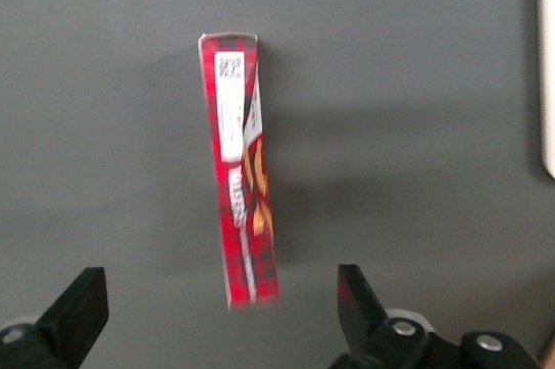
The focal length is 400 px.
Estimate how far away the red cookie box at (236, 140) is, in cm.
31.6
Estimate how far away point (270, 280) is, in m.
0.324
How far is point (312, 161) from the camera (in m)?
0.394
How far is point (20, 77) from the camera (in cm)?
37.2
